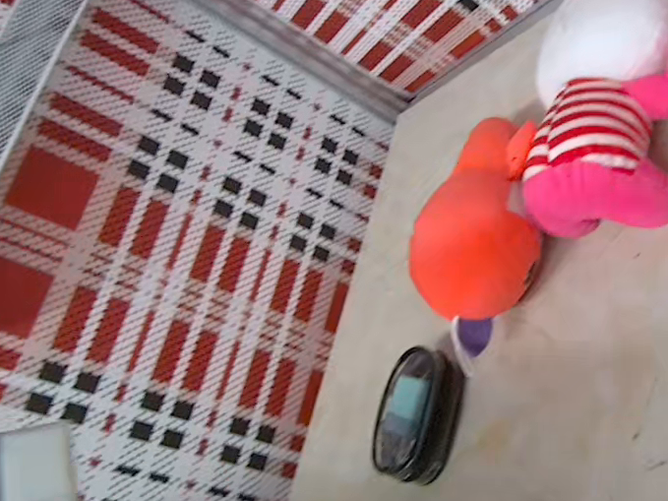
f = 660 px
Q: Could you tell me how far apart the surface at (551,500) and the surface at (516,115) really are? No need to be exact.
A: 0.36 metres
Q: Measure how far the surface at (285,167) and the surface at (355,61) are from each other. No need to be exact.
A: 0.17 metres
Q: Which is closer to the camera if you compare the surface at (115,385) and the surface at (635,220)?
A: the surface at (635,220)
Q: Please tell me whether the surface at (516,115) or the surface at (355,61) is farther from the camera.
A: the surface at (355,61)
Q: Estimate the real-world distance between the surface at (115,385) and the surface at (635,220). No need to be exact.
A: 0.60 metres
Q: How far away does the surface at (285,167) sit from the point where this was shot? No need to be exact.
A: 0.92 metres
